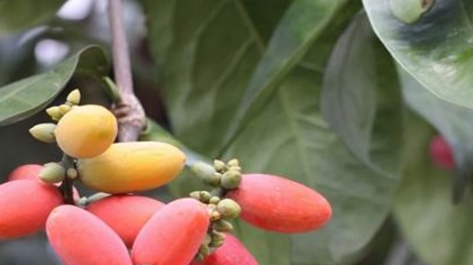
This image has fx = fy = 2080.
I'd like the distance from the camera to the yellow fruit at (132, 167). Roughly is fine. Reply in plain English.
Roughly 47 cm from the viewpoint.
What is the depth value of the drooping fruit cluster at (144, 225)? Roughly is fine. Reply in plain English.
Its depth is about 48 cm.
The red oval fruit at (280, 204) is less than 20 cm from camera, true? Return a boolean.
False
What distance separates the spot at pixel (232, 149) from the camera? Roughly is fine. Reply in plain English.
That's 61 cm.
